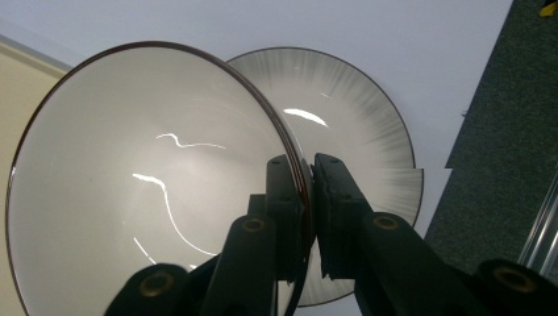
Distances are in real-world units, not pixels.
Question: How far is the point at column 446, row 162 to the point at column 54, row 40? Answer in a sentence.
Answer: The point at column 446, row 162 and the point at column 54, row 40 are 0.349 meters apart.

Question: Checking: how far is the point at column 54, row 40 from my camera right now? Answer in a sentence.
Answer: The estimated depth of the point at column 54, row 40 from the camera is 0.248 meters.

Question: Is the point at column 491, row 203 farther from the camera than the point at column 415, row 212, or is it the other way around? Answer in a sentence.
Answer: Of the point at column 491, row 203 and the point at column 415, row 212, the more distant from the viewpoint is the point at column 491, row 203.

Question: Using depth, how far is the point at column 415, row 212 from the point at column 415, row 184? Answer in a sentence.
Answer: The Euclidean distance from the point at column 415, row 212 to the point at column 415, row 184 measures 0.021 meters.

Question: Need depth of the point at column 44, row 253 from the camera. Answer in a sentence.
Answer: The point at column 44, row 253 lies at roughly 0.141 meters from the camera.

